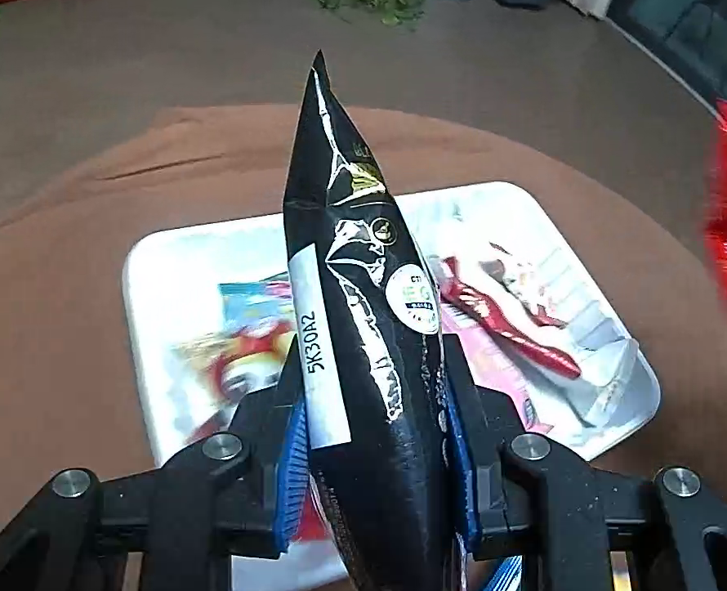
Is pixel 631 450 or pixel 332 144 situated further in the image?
pixel 631 450

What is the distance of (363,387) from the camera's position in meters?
0.094

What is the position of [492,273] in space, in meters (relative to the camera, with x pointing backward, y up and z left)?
(-0.373, 0.016, -0.097)

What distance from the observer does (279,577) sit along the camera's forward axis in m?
0.226

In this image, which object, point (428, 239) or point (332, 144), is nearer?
point (332, 144)

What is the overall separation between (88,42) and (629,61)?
2.481 meters

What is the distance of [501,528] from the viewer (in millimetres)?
67

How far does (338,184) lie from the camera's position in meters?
0.113

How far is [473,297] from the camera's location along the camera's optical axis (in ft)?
1.150

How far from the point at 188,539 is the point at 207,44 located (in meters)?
1.682

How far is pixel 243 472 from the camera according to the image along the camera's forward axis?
0.251 feet

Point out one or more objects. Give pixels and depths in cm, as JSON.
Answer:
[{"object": "white tray", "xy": [149, 271], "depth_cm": 30.5}, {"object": "black snack bag", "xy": [366, 288], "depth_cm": 10.3}]

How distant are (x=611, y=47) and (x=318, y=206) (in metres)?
2.778

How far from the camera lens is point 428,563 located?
0.278ft

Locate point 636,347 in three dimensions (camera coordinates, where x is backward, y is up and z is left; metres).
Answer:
(-0.331, -0.043, -0.198)

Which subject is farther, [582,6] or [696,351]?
[582,6]

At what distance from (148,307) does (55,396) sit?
8.7 centimetres

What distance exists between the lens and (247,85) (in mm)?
1340
